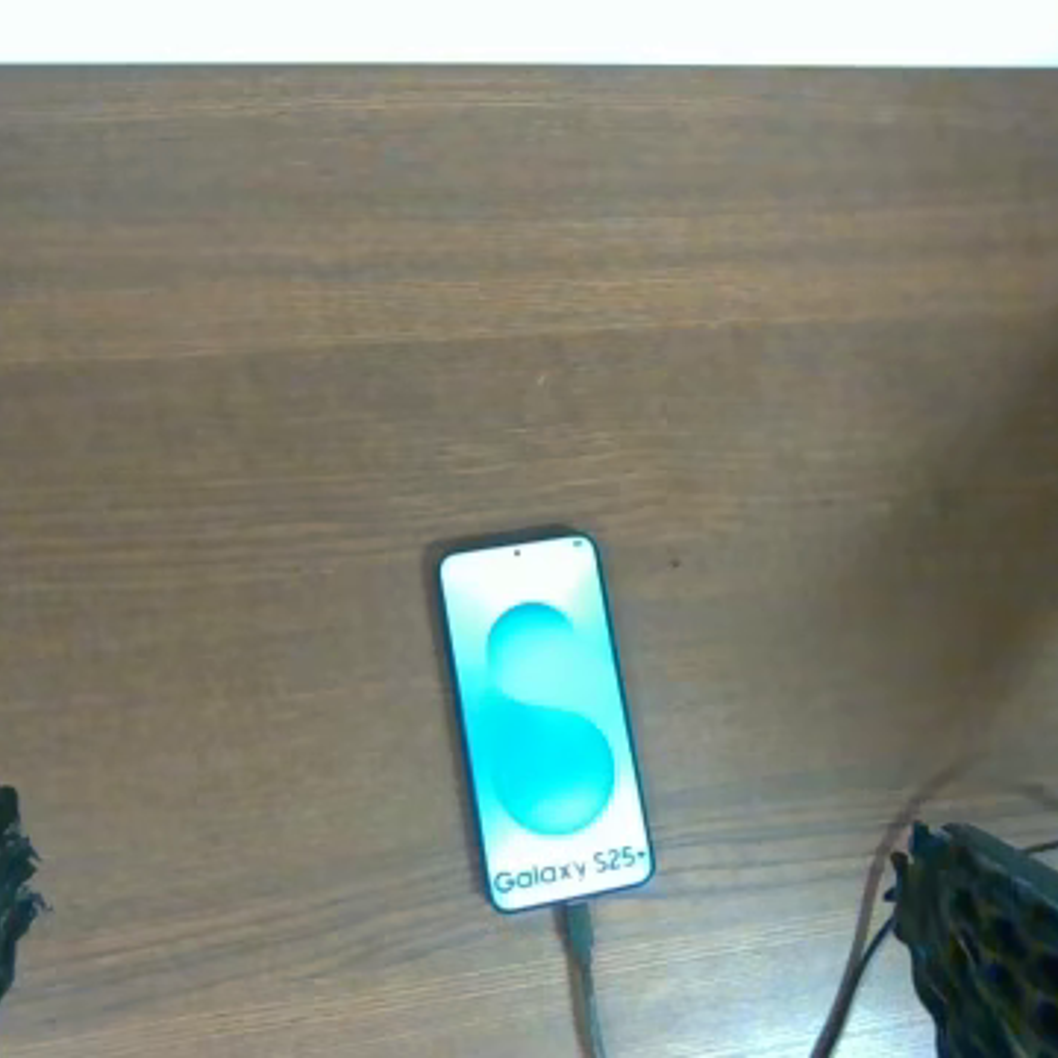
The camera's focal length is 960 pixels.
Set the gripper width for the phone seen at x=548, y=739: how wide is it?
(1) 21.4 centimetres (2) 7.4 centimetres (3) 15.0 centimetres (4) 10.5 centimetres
(2)
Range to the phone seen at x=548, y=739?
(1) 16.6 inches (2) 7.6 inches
(1)
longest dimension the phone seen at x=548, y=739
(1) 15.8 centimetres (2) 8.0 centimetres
(1)
